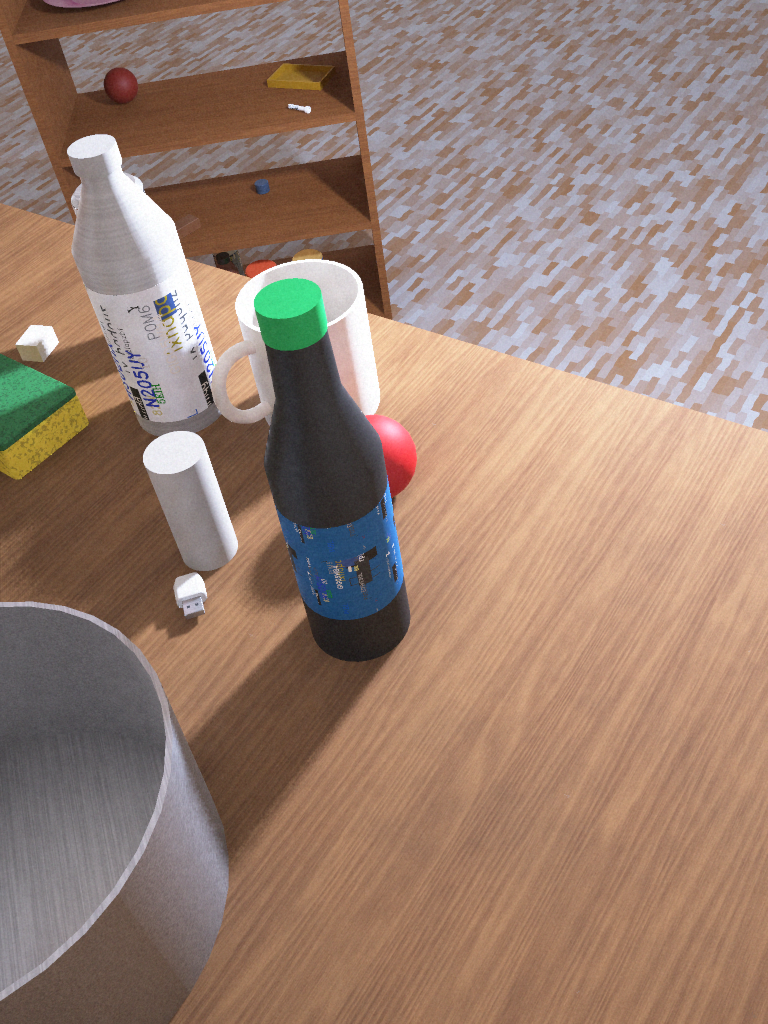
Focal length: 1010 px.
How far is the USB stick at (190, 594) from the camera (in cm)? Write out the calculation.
Real size ≈ 1.8 cm
Edge pixels: (176, 599), (205, 591)
Size in the image = √((205 − 176)² + (599 − 591)²) = 30 px
Distance from the camera = focal length × real size ÷ size in the image = 1010 × 1.8 ÷ 30 = 60.6 cm
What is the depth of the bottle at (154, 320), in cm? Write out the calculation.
Real size ≈ 21.3 cm
Edge pixels: (83, 138), (197, 430)
Size in the image = √((197 − 83)² + (430 − 138)²) = 313 px
Distance from the camera = focal length × real size ÷ size in the image = 1010 × 21.3 ÷ 313 = 68.7 cm
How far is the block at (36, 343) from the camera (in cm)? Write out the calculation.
Real size ≈ 2.6 cm
Edge pixels: (24, 333), (49, 353)
Size in the image = √((49 − 24)² + (353 − 333)²) = 32 px
Distance from the camera = focal length × real size ÷ size in the image = 1010 × 2.6 ÷ 32 = 82.1 cm
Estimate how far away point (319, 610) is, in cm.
55.8
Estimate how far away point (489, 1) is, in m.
3.37
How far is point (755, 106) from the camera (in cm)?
266.7
